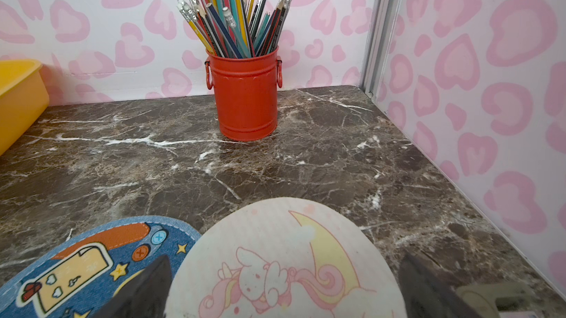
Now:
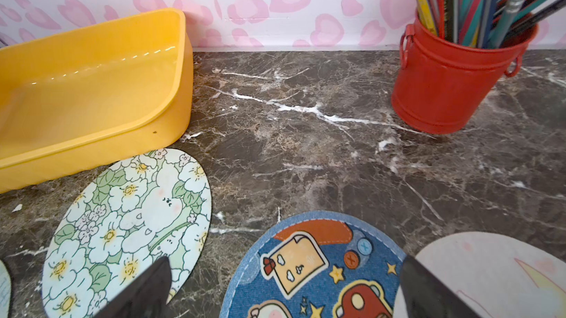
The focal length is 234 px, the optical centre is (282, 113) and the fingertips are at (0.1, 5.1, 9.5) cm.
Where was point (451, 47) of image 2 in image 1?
[224, 60]
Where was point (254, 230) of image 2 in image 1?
[26, 260]
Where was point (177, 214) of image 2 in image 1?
out of view
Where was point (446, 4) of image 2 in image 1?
[207, 30]
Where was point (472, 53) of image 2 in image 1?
[236, 62]
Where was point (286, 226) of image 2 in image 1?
[73, 243]
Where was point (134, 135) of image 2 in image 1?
out of view
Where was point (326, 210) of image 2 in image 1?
[129, 217]
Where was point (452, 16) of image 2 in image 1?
[213, 38]
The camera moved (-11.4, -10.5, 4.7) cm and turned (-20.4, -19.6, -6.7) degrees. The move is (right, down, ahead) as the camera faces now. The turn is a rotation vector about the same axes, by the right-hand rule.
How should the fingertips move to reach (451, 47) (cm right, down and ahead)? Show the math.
Same point in image 1: (224, 60)
Lens distortion: small
With the camera's turn undone = (224, 60) rotated by (20.4, 19.6, 6.7) degrees = (316, -41)
Parallax in x = 316 - 451 = -135 px
Pixels from centre = 316 - 282 = 34 px
Depth = (focal length * move right - pixels from centre * move ahead) / parallax = (234 * (-11.4) - 34 * 4.7) / (-135) = (-2667.6 - 159.8) / (-135) = -2827.4 / (-135) = 20.9 cm
Right of the camera ~ 15.1 cm
Down from the camera ~ -5.6 cm
Offset = (right, down, depth) - fingertips = (15.1, -5.6, 20.9) - (0.1, 5.1, 9.5) = (15.0, -10.7, 11.4) cm
Between the fingers? no
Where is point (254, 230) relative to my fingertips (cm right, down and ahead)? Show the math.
Same point in image 1: (26, 260)
Lens distortion: small
With the camera's turn undone = (26, 260) rotated by (20.4, 19.6, 6.7) degrees = (167, 125)
Parallax in y = 125 - 230 = -105 px
Pixels from centre = 125 - 113 = 12 px
Depth = (focal length * move down - pixels from centre * move ahead) / parallax = (234 * (-10.5) - 12 * 4.7) / (-105) = (-2457 - 56.4) / (-105) = -2513.4 / (-105) = 23.9 cm
Right of the camera ~ -2.9 cm
Down from the camera ~ 11.2 cm
Offset = (right, down, depth) - fingertips = (-2.9, 11.2, 23.9) - (0.1, 5.1, 9.5) = (-3.0, 6.1, 14.4) cm
Between the fingers? no
